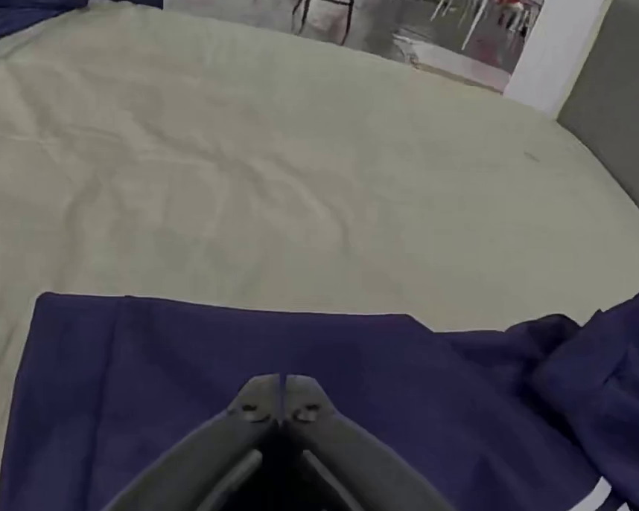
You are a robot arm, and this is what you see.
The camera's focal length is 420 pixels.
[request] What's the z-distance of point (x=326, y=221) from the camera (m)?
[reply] About 0.370 meters.
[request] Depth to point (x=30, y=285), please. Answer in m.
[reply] About 0.236 meters.
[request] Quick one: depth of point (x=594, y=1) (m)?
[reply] About 0.910 meters.
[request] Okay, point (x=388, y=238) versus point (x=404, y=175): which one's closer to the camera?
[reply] Point (x=388, y=238).
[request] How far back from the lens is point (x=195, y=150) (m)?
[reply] About 0.389 meters.
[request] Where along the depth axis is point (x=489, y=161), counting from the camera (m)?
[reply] About 0.584 meters.
